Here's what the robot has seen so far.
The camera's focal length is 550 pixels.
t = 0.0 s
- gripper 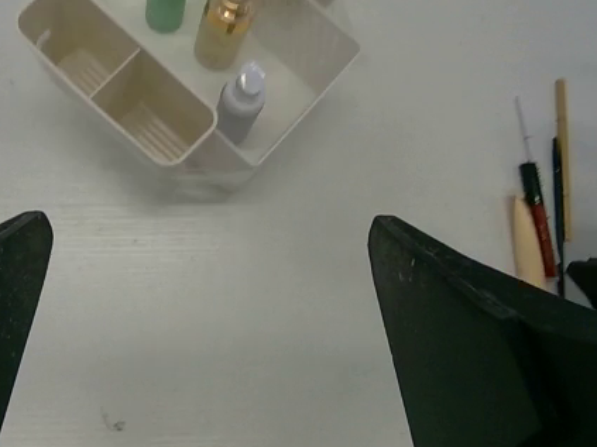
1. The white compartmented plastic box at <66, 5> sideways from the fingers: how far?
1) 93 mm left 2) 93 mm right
1)
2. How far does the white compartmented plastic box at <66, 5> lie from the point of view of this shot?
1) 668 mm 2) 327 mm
2)
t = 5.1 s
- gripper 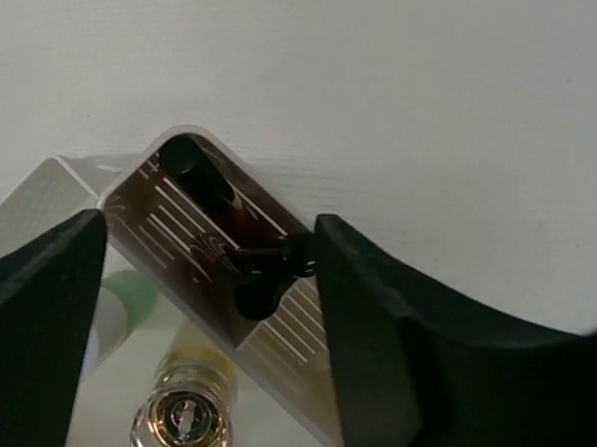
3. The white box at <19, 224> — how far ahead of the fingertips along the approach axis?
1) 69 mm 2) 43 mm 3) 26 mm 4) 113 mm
2)
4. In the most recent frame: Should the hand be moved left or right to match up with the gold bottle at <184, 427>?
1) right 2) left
2)
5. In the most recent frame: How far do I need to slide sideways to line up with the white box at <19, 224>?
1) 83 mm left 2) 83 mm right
1)
